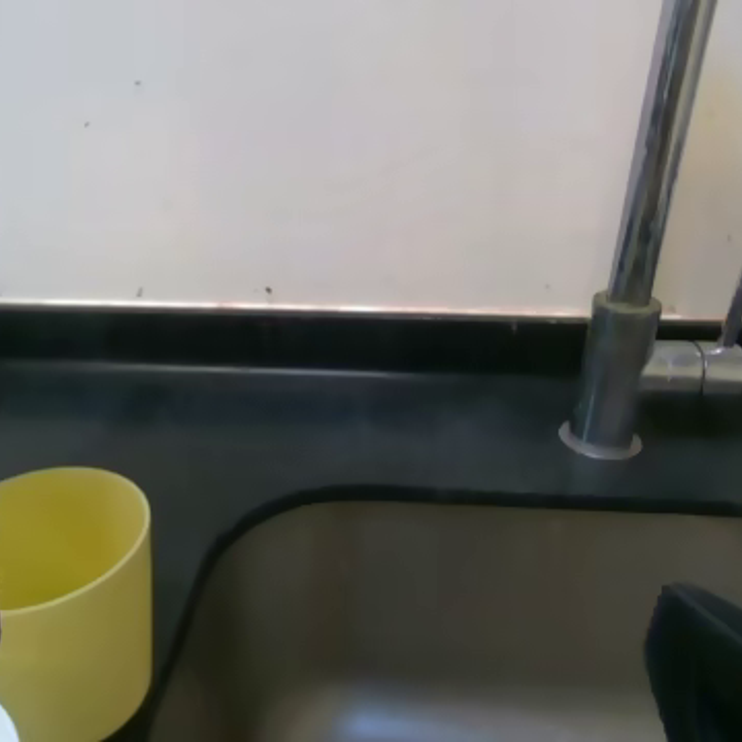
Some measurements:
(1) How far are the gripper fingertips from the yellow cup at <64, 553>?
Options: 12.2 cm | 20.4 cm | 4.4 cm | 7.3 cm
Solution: 20.4 cm
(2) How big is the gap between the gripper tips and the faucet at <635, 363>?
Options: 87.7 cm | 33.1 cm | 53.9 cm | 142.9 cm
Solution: 33.1 cm
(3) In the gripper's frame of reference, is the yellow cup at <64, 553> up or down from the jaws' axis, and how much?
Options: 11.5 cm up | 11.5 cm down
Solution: 11.5 cm down
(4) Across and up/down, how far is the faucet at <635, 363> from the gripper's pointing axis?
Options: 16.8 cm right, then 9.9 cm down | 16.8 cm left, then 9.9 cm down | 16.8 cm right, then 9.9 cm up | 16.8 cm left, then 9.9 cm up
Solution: 16.8 cm right, then 9.9 cm down
